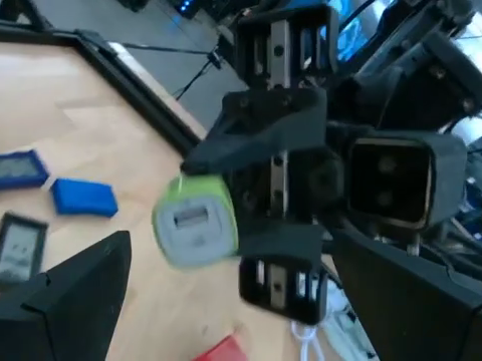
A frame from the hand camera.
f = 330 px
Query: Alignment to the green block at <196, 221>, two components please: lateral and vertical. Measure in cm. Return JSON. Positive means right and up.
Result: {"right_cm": -1, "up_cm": 1}
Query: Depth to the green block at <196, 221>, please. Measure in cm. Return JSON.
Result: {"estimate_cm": 11}
